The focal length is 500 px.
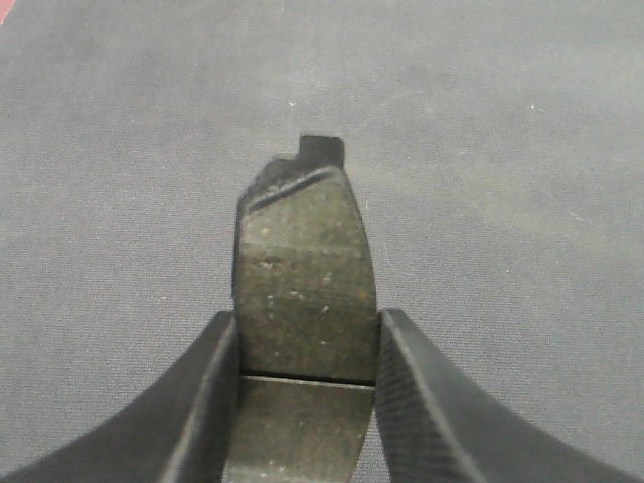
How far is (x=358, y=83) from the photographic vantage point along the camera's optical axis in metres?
0.573

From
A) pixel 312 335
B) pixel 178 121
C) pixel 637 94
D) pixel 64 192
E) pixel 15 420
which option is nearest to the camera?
pixel 312 335

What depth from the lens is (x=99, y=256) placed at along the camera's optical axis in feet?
1.433

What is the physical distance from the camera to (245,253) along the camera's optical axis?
117 millimetres

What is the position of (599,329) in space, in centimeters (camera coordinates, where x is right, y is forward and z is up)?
(24.0, 41.6, -9.2)

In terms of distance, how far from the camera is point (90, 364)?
15.22 inches

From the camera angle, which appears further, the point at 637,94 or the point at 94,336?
the point at 637,94

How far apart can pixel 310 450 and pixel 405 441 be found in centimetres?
3.7

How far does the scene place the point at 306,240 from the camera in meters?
0.118

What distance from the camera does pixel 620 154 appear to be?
1.720 ft

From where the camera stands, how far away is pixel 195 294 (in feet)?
1.383

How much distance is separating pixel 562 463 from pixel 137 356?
37.4 centimetres

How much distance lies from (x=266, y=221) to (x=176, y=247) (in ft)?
1.134

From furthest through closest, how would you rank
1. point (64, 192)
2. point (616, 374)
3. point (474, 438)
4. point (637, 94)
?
point (637, 94), point (64, 192), point (616, 374), point (474, 438)

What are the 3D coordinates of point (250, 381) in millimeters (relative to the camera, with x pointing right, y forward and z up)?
(-14, 119, -39)

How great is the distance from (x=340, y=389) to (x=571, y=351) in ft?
1.169

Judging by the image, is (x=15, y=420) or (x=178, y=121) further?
(x=178, y=121)

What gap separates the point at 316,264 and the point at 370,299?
0.015 meters

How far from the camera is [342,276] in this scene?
11.8 cm

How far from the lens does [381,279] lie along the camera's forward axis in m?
0.435

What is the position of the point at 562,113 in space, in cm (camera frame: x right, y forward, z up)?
(28.1, 55.6, 11.8)

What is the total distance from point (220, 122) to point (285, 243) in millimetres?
437

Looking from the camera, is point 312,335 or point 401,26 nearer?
point 312,335
